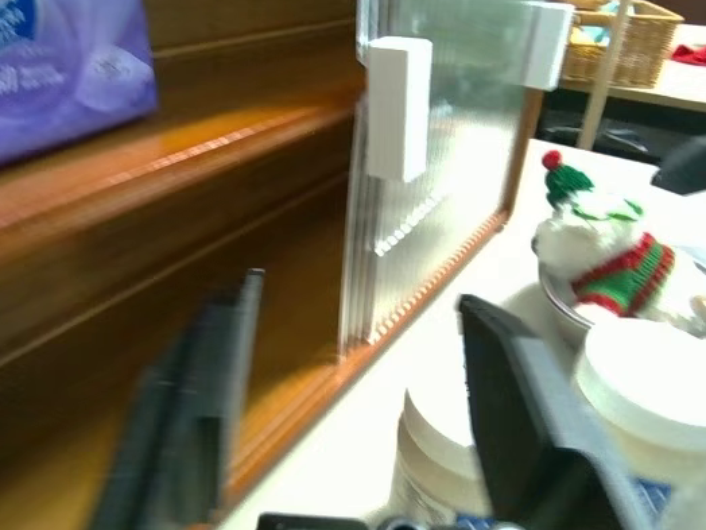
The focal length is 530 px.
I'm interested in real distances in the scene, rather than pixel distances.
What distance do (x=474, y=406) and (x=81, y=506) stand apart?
0.660 feet

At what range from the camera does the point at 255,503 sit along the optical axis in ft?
0.799

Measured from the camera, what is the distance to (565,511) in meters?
0.073

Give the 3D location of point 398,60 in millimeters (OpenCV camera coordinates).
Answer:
(17, -78, 202)

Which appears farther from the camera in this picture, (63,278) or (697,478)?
(63,278)

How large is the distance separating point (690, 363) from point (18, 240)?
0.226 metres

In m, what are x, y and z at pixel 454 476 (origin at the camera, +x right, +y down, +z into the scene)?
(0.035, 0.073, 0.184)

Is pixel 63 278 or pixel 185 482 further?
pixel 63 278

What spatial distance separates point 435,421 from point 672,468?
83 millimetres

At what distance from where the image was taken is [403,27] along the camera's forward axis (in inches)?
9.26

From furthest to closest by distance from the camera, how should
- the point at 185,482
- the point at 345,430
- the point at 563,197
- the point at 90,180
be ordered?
the point at 563,197, the point at 345,430, the point at 90,180, the point at 185,482

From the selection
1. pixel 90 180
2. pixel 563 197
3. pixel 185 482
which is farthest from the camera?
pixel 563 197

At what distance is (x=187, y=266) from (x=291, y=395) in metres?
0.150

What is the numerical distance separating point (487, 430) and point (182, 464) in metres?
0.053

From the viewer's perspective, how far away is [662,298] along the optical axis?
34.1 cm

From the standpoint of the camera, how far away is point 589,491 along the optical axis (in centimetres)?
7.0

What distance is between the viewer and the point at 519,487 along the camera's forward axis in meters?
0.078

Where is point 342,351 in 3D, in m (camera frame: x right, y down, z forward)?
(-0.006, 0.050, 0.311)

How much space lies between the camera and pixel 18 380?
28.3 centimetres

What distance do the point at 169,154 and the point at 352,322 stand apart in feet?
0.498

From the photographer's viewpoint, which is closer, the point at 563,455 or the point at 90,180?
the point at 563,455

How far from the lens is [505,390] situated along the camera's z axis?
8.6 centimetres

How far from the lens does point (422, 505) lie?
0.653 ft
